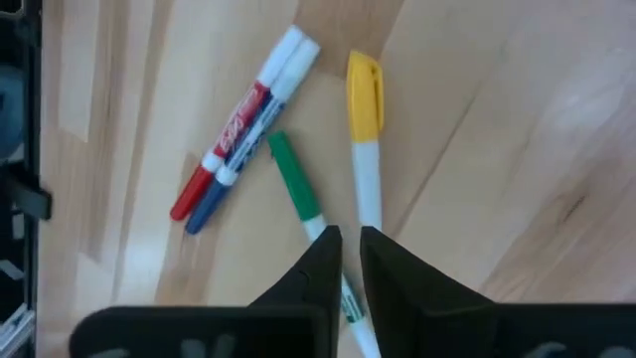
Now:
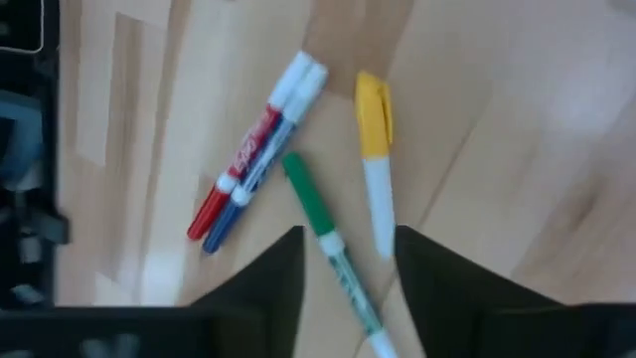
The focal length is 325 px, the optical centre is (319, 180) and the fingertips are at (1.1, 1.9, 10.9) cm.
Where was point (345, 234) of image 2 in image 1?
[330, 219]
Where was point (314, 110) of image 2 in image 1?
[304, 89]
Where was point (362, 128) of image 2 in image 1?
[351, 111]
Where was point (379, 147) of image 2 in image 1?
[368, 131]
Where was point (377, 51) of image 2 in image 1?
[371, 29]
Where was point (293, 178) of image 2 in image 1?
[279, 159]
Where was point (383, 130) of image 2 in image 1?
[373, 114]
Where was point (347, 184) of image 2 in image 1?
[334, 168]
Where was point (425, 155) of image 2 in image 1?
[415, 142]
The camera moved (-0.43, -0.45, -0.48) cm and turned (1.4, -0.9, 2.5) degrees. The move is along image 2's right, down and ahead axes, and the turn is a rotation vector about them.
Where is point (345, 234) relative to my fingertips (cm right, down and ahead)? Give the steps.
Match in image 1: (330, 219)
Lens distortion: small
Corrected for the turn = (330, 219) rotated by (-1.4, 0.9, -2.5) degrees = (337, 226)
Disparity in x = 337 - 345 = -8 px, too small to triangulate
Depth: about 17.4 cm
Right of the camera = (x - centre x) * depth / focal length = (345 - 319) * 17.4 / 325 = 1.4 cm
Down from the camera = (y - centre y) * depth / focal length = (234 - 180) * 17.4 / 325 = 2.9 cm
From the fingertips = (right, down, depth) - fingertips = (1.4, 2.9, 17.4) - (1.1, 1.9, 10.9) = (0.3, 1.0, 6.5) cm
Would closing now pinch that exact spot? no
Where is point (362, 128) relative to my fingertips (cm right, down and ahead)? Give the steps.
Match in image 1: (351, 111)
Lens distortion: small, but the shift is too small to rely on once the turn is undone
Depth: about 14.6 cm
Right of the camera = (x - centre x) * depth / focal length = (362 - 319) * 14.6 / 325 = 1.9 cm
Down from the camera = (y - centre y) * depth / focal length = (128 - 180) * 14.6 / 325 = -2.3 cm
From the fingertips = (right, down, depth) - fingertips = (1.9, -2.3, 14.6) - (1.1, 1.9, 10.9) = (0.8, -4.2, 3.7) cm
Would closing now pinch that exact spot? no
